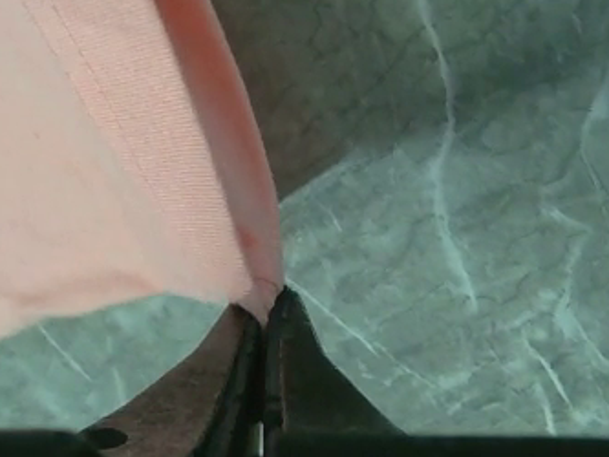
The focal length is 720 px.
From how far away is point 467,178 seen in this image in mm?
164

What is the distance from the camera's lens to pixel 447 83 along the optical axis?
151 millimetres

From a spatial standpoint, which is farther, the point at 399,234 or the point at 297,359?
the point at 399,234

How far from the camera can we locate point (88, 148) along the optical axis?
0.564 ft

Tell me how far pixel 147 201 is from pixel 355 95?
0.06 metres

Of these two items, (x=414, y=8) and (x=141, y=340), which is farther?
(x=141, y=340)

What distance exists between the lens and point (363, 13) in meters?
0.14

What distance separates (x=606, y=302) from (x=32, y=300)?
16.5 cm

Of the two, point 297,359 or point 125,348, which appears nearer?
point 297,359

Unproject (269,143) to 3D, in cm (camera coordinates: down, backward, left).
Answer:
(-2.0, -17.1, 0.8)

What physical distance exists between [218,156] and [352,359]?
3.29 inches

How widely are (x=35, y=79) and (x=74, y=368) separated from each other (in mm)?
119

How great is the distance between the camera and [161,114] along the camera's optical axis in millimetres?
156

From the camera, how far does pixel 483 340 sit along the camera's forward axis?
0.636 feet

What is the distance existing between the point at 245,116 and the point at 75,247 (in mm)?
72

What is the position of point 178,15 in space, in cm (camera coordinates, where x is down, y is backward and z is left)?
(-4.4, -14.6, 2.6)

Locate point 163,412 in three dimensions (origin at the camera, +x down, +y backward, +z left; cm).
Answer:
(2.2, -8.5, 1.7)

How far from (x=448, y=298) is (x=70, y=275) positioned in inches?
4.24

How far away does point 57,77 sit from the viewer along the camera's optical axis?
0.16 metres

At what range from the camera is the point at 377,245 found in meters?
0.18

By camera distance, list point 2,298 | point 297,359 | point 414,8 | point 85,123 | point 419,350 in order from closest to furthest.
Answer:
point 297,359 → point 414,8 → point 85,123 → point 419,350 → point 2,298

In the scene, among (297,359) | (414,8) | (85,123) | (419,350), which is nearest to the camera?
(297,359)

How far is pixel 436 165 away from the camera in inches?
6.44
